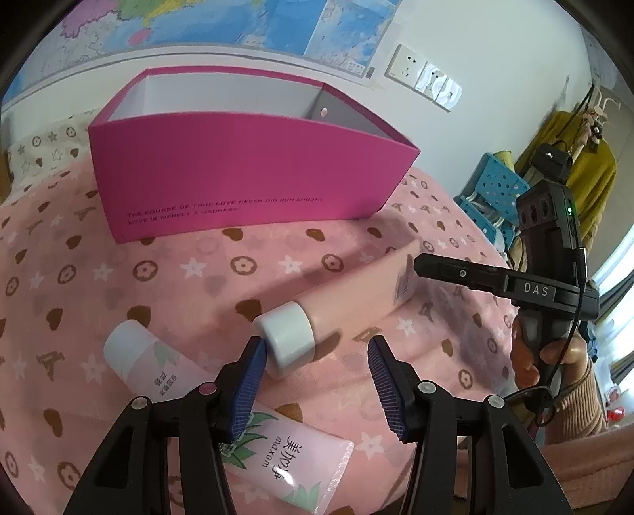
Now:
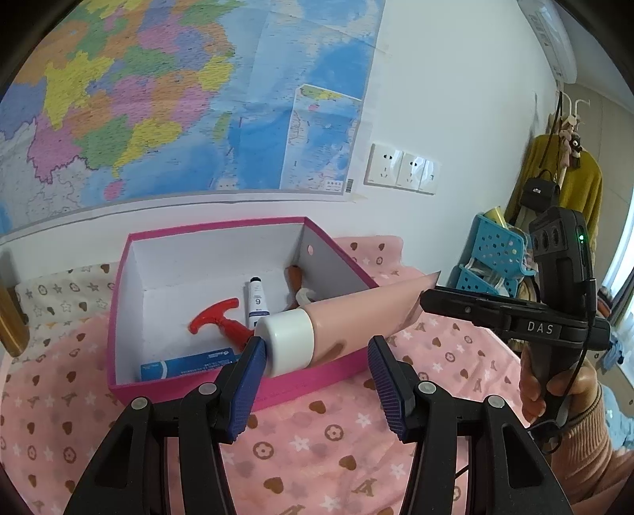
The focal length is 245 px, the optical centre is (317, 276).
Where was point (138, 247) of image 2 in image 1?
[152, 80]
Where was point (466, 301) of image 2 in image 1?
moved
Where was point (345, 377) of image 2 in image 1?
[349, 218]
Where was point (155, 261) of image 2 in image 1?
[165, 98]
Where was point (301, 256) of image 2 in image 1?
[313, 117]
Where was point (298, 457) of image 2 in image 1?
[287, 280]
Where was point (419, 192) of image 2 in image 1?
[435, 103]
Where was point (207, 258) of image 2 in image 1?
[219, 101]
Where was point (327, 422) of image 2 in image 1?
[326, 250]
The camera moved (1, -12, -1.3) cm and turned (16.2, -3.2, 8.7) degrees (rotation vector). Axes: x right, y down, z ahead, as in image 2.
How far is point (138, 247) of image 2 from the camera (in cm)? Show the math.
In image 1: (152, 80)
Lens distortion: too large to triangulate
Depth by eye ≈ 27.6 cm
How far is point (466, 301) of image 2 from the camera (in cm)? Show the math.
In image 1: it moved, so can't triangulate
Depth by eye ≈ 21.5 cm
